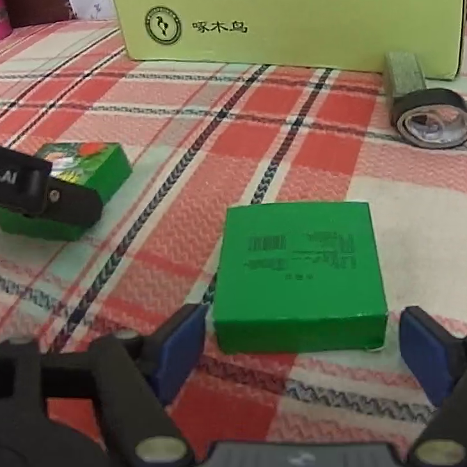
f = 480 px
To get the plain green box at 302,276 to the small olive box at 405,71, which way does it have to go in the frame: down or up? up
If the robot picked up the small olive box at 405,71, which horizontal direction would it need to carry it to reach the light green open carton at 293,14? left
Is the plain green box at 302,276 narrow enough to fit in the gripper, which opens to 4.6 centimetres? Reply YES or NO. NO
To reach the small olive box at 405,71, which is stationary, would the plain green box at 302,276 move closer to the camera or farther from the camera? farther
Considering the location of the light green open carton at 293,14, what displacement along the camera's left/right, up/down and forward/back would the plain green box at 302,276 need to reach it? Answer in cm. 0.5 left, 15.8 up and 15.5 forward
